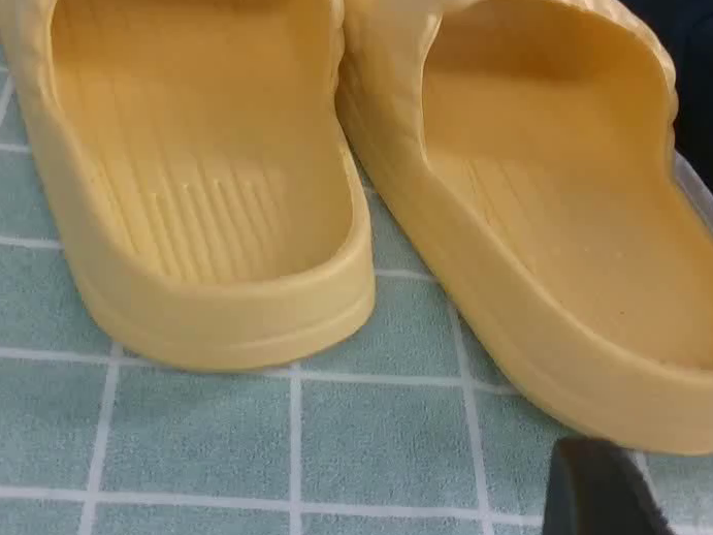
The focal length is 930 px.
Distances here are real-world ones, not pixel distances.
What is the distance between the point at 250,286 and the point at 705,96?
0.165 meters

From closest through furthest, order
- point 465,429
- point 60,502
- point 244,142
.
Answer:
point 60,502 < point 465,429 < point 244,142

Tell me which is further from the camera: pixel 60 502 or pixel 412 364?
pixel 412 364

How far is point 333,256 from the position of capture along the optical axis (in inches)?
9.57

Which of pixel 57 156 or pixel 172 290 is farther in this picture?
pixel 57 156

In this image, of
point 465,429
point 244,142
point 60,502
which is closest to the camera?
point 60,502

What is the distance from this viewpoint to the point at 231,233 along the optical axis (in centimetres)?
26.0

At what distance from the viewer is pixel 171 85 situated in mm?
303

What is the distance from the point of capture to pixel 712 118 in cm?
29.5

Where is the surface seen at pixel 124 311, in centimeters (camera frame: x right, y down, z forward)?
(-5.7, 1.1, 22.7)

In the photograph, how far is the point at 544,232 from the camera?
289 millimetres

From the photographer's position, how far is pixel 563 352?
23.6 cm

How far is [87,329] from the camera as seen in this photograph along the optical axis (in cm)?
24.6

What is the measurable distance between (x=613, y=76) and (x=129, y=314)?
179 mm

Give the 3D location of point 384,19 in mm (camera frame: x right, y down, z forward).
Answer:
(8, -74, 281)

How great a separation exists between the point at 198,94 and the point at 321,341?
0.346 feet

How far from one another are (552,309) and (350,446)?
62mm

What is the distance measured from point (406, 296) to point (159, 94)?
0.104m

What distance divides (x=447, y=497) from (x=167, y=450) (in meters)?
0.070

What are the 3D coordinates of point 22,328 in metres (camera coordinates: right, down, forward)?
(-0.088, 0.016, 0.242)

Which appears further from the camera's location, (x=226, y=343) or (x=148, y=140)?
(x=148, y=140)

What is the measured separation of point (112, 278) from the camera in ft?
0.744

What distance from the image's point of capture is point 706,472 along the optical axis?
0.837ft
